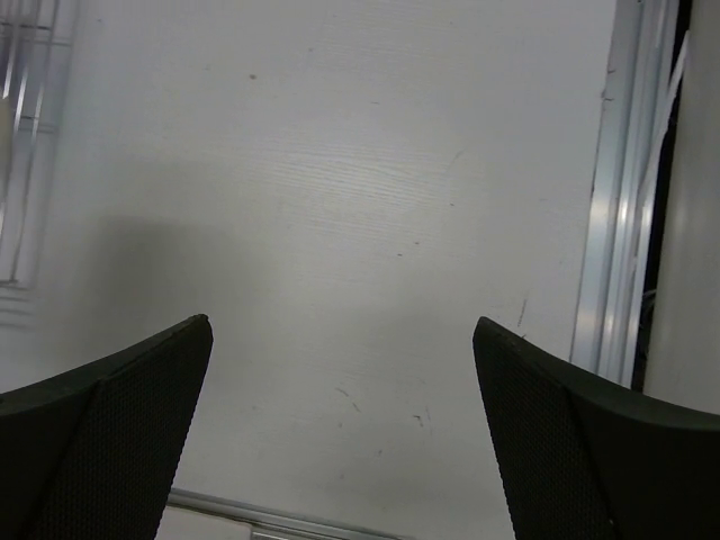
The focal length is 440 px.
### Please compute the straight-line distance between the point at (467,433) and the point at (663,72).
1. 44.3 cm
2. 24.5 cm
1.

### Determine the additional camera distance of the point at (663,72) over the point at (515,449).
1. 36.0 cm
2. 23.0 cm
1.

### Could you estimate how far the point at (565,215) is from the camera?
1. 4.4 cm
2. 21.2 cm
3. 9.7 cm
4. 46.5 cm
4.

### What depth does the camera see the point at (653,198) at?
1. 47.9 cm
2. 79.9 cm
1.

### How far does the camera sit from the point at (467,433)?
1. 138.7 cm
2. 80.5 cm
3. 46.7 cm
3.

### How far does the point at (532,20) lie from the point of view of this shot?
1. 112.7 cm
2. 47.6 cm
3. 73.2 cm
2.

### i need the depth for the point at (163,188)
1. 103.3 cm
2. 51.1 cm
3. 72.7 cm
2.

